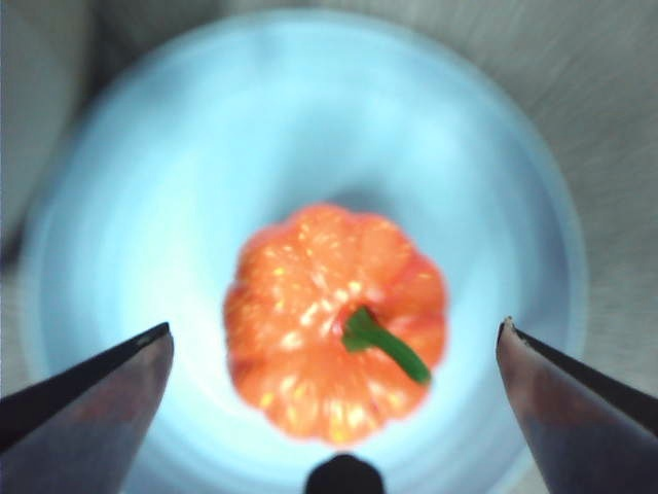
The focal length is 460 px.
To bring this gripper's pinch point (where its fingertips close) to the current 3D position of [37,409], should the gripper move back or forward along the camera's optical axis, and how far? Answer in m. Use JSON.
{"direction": "back", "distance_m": 0.052}

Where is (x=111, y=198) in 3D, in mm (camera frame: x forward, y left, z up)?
(182, 88, 19)

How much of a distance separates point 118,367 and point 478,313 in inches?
5.61

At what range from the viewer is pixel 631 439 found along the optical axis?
0.271 ft

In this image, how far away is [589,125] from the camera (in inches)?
7.78

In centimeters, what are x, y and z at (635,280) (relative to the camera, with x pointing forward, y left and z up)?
(19.9, -12.8, -1.5)

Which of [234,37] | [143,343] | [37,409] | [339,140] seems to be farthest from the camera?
[339,140]

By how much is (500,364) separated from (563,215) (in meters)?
0.073

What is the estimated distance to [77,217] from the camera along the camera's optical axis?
176 millimetres

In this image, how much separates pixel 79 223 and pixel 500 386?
0.178 meters

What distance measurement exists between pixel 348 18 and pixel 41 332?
0.565ft

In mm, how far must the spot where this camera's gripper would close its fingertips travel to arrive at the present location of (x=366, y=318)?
10

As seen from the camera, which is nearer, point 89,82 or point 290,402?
point 290,402

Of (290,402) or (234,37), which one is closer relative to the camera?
(290,402)

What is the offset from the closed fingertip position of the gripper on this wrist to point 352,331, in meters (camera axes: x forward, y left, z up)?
(0.002, -0.004, 0.001)

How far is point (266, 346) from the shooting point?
137 millimetres

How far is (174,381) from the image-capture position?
0.192 metres

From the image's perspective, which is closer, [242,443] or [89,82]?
[89,82]

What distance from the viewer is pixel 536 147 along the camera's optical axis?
17.0cm

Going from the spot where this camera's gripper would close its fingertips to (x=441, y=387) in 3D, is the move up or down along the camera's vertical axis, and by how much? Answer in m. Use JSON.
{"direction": "down", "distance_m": 0.034}

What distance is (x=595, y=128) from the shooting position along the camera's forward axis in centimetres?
19.8

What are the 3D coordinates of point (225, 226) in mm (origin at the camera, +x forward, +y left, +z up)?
(192, 46, 8)

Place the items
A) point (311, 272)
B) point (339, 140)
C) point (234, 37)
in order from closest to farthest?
point (311, 272)
point (234, 37)
point (339, 140)

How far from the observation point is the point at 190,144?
0.186 m

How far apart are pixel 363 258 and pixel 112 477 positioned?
0.082m

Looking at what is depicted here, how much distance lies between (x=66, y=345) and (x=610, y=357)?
222 mm

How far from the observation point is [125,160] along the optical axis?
179 mm
